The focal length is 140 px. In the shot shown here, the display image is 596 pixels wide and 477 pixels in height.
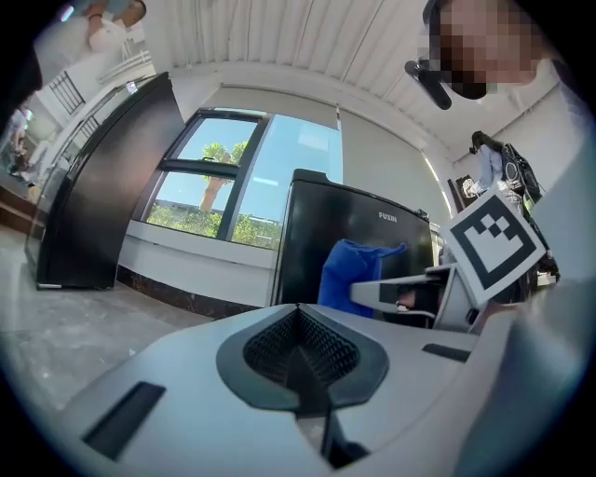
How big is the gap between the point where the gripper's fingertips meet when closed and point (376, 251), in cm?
11.3

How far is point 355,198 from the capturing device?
267mm

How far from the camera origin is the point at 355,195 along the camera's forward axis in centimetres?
26.9

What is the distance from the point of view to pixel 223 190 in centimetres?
111.8

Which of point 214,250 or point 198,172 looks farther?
point 198,172

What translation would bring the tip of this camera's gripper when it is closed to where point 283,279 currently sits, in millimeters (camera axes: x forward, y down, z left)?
(102, 13, 27)

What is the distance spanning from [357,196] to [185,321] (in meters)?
0.77

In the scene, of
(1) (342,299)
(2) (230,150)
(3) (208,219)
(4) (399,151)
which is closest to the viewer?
(1) (342,299)

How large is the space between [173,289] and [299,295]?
77.0 centimetres

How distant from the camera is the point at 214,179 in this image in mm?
1125

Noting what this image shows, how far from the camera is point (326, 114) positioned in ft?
4.80

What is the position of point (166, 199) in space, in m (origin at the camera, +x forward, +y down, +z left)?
(1.002, -0.335, 1.194)

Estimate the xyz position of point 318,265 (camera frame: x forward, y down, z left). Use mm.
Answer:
(225, 49, -37)

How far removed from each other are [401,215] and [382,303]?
0.26m

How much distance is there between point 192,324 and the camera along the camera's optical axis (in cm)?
45.6

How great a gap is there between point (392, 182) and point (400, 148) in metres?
0.89

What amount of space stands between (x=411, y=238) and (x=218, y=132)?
1.88m

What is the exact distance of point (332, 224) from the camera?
0.25 meters

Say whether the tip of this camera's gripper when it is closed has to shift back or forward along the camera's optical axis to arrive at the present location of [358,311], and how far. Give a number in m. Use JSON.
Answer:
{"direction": "forward", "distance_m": 0.047}

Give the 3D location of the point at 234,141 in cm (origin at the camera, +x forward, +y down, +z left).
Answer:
(123.9, -99.4, 64.6)

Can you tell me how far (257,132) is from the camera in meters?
1.24

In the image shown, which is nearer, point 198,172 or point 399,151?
point 198,172

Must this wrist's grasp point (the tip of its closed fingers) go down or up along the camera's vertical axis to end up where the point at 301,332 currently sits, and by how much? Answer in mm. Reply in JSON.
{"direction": "down", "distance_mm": 23}

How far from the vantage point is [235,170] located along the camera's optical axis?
3.632 feet

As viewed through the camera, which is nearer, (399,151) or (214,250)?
(214,250)

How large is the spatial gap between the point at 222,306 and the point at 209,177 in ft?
3.66

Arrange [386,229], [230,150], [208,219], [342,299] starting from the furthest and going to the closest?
1. [230,150]
2. [208,219]
3. [386,229]
4. [342,299]
